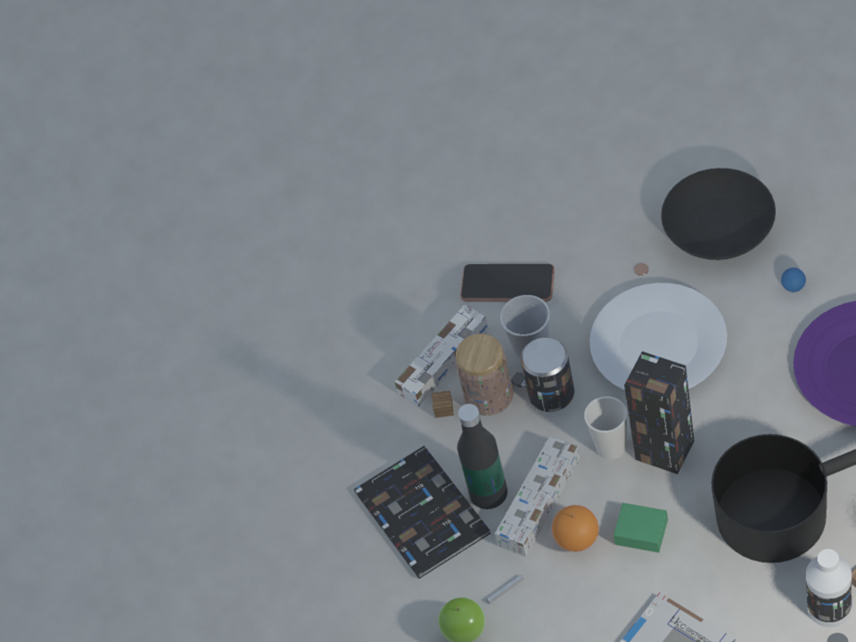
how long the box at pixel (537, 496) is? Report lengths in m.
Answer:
0.20
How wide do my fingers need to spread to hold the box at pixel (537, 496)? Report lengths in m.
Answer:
0.06
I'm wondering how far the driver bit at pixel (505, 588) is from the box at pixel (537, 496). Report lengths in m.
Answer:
0.15
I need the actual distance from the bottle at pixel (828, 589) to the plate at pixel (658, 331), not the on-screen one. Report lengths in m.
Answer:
0.59
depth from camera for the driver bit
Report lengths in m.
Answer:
3.57
